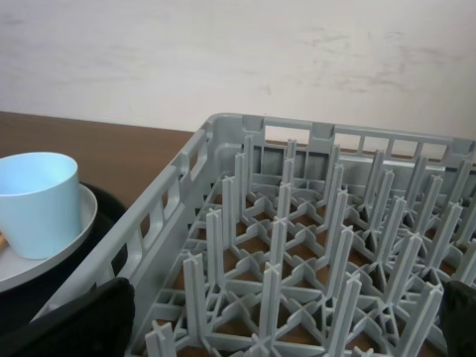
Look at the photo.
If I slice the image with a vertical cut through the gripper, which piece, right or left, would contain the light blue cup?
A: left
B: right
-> A: left
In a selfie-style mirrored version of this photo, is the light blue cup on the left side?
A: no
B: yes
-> A: no
